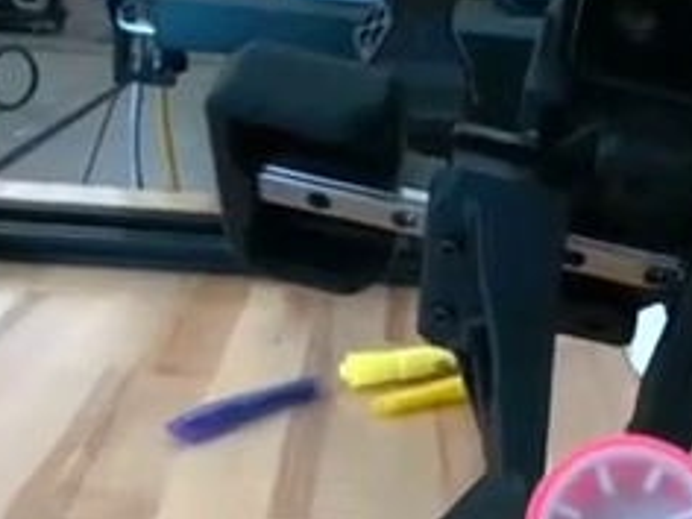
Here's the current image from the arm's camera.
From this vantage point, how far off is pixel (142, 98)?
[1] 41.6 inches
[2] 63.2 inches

1

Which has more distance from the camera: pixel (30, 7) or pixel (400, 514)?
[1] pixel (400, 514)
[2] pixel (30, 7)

2

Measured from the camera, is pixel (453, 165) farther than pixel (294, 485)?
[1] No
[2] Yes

1

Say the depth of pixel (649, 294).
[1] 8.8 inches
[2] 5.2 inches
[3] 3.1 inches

1

